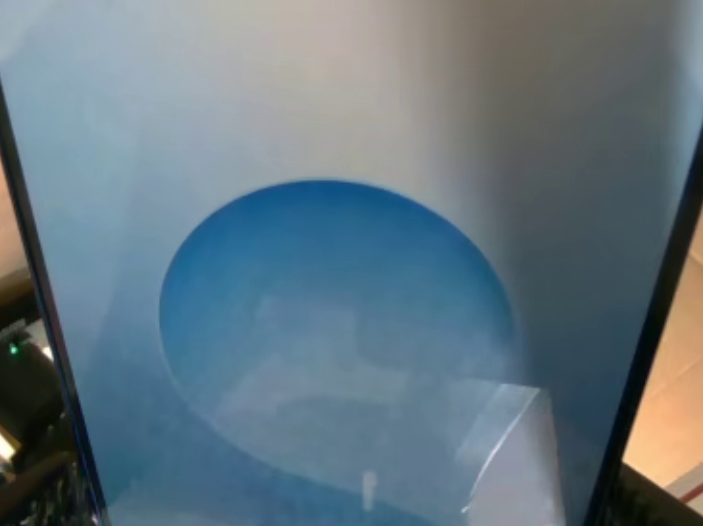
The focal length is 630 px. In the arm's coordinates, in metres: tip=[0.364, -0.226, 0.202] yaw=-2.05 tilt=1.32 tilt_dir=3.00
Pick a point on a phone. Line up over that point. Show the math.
Phone: at (362, 127)
Where the gripper would land: (336, 489)
Gap right in the picture ≈ 0.041 m
Gap up in the picture ≈ 0.025 m
Picture right, in the arm's axes = (cos(yaw), sin(yaw)) = (cos(-2.05), sin(-2.05)) = (-0.461, -0.887)
Picture up, in the arm's axes = (-sin(yaw), cos(yaw)) = (0.887, -0.461)
Move = gap right × picture right + gap up × picture up = 0.041 × (-0.461, -0.887) + 0.025 × (0.887, -0.461) = (0.003, -0.048) m
Target = tip + move = (0.364, -0.226) + (0.003, -0.048) = (0.367, -0.274) m
Length of the move = √(0.003² + (-0.048)²) = 0.048 m
Lined up already (within 0.02 m)? 0.048 ≥ 0.02, so no
